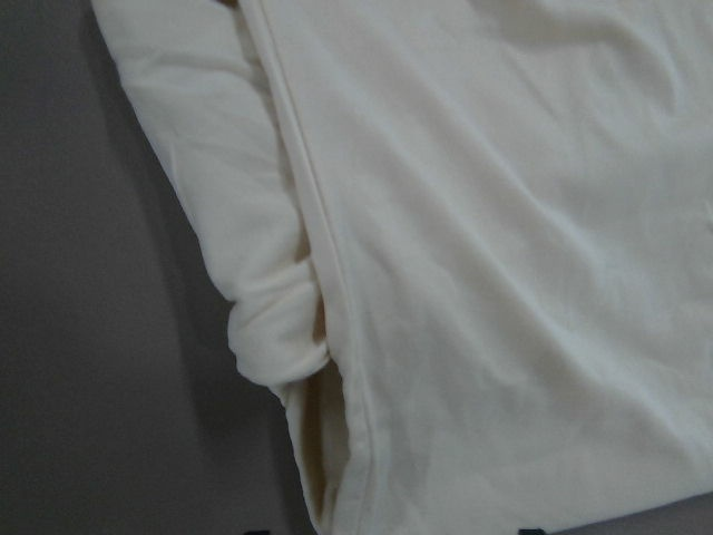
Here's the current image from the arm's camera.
Work out how far the point at (233, 472) is from the camera's viewpoint.
Answer:
~172 millimetres
How far does the camera sit from the point at (560, 459)?
Answer:
~194 millimetres
What distance is the point at (650, 264) from the camera at?
Answer:
~208 millimetres
What's the camera depth reading for the point at (630, 301)?
Answer:
~205 millimetres
What is the depth value of the point at (176, 252)?
Answer:
~172 millimetres
Say whether the point at (241, 417) is located less than 200 millimetres from the camera that shot this. Reply YES or NO.
Answer:
YES
